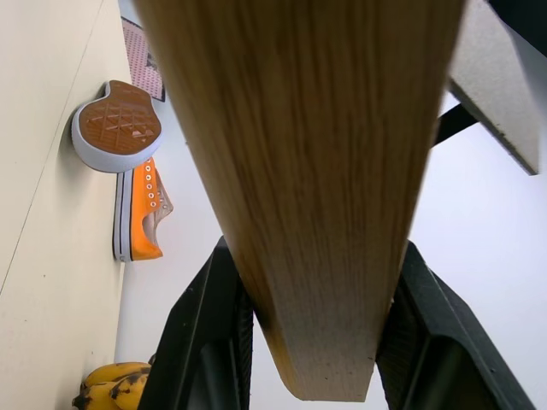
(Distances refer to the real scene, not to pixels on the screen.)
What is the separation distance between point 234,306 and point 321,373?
4.1cm

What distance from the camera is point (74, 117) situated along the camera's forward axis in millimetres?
296

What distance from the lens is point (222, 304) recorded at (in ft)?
0.202

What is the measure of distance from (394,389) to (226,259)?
0.044 meters

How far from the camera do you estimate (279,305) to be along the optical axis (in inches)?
2.52

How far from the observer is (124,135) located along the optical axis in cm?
31.1

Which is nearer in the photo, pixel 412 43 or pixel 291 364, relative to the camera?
pixel 412 43

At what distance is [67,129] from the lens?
0.972 ft

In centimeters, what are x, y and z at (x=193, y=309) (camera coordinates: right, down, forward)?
(-1.4, 1.9, 6.2)

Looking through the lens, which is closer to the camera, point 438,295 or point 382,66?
point 382,66

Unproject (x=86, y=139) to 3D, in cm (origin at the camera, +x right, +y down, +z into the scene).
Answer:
(-15.9, -5.7, 29.2)

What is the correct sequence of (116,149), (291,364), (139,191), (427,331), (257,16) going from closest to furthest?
1. (257,16)
2. (427,331)
3. (291,364)
4. (116,149)
5. (139,191)

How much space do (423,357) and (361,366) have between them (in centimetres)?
2.7

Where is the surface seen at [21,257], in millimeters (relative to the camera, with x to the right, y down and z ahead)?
(-171, 37, 231)

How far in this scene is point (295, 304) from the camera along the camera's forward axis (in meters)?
0.063

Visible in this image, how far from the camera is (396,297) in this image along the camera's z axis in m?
0.064

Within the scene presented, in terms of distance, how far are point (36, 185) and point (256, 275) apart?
26.1 centimetres

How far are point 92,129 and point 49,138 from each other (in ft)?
0.124

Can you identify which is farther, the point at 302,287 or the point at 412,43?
the point at 302,287

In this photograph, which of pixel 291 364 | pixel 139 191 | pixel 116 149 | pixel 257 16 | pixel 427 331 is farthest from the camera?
pixel 139 191

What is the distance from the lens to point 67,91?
11.56 inches

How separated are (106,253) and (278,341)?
0.412 meters

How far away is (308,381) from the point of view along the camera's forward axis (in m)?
0.092
